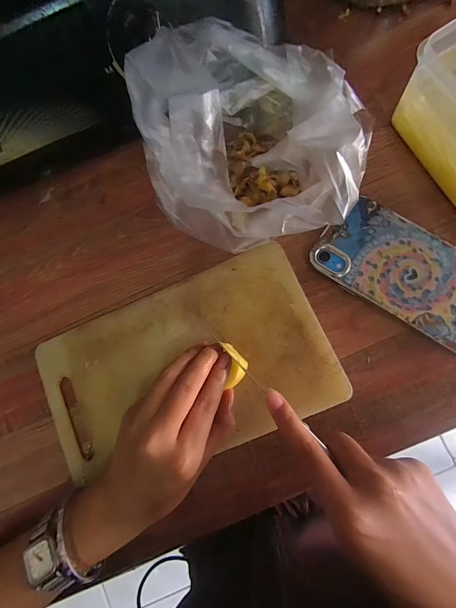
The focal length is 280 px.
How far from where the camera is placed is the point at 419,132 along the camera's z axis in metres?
0.235

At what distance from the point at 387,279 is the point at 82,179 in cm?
30.6

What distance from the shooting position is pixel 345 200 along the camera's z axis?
0.194 metres

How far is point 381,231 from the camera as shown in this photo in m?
0.240

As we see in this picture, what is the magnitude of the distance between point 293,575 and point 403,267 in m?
0.249

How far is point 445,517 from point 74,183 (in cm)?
39.1

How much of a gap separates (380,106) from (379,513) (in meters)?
0.321

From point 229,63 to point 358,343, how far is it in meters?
0.239

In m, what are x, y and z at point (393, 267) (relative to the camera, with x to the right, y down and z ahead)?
(0.138, -0.031, 0.236)

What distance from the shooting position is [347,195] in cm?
19.3

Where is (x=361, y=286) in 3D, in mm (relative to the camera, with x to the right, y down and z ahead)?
(112, -14, 237)

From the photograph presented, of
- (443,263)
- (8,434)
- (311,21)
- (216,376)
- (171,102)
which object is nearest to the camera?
(171,102)

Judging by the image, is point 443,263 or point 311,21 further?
point 311,21

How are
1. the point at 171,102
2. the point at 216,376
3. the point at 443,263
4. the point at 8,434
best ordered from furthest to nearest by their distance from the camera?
the point at 8,434, the point at 443,263, the point at 216,376, the point at 171,102

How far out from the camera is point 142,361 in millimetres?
250

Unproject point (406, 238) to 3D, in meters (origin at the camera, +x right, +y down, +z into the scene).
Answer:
(0.149, -0.055, 0.236)

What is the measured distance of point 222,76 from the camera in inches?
8.24

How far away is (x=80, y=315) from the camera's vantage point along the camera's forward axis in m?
0.268

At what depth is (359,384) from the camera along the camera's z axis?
9.34 inches

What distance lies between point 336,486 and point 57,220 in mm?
327

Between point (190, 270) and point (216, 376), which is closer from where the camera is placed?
point (216, 376)

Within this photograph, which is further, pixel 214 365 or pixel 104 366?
pixel 104 366

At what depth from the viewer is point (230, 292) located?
25.0cm
